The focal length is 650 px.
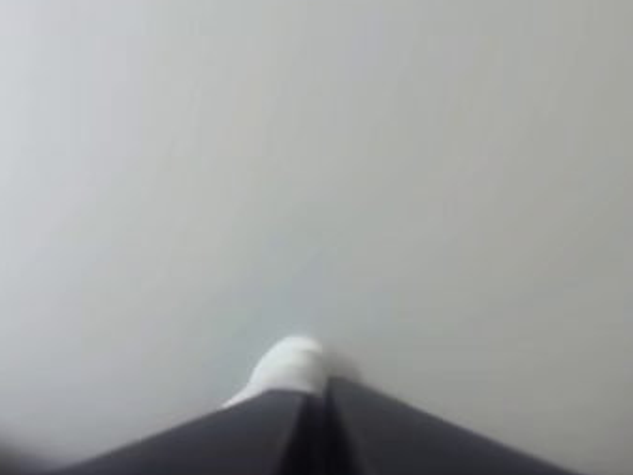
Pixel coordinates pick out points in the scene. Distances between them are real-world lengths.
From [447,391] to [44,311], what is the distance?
16.13 inches

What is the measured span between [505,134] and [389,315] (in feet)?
0.639

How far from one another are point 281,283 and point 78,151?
215 millimetres

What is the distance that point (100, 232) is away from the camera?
22.25 inches

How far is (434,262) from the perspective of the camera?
1.845 feet

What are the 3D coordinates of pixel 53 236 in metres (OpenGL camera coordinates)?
(-0.245, 0.000, -0.569)

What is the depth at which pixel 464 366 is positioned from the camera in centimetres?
60.9

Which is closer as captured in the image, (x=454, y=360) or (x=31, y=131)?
(x=31, y=131)

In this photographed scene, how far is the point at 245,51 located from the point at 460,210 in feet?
0.725

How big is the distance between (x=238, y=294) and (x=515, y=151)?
274 mm

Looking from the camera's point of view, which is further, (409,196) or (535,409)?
(535,409)

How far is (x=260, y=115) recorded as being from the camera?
51.3 cm

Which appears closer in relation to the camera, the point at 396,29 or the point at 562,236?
the point at 396,29

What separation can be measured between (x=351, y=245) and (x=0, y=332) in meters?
0.380

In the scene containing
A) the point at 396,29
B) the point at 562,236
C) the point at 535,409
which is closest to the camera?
the point at 396,29

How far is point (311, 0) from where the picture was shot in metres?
0.471

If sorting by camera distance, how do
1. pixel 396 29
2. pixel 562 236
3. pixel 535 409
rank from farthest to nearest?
pixel 535 409
pixel 562 236
pixel 396 29

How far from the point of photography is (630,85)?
19.07 inches

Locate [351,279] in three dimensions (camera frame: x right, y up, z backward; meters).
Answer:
(0.031, -0.038, -0.573)

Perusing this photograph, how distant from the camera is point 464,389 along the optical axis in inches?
24.46

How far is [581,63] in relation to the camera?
0.479 m

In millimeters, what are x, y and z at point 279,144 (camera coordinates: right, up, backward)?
(-30, 76, -523)

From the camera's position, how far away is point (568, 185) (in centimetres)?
52.6
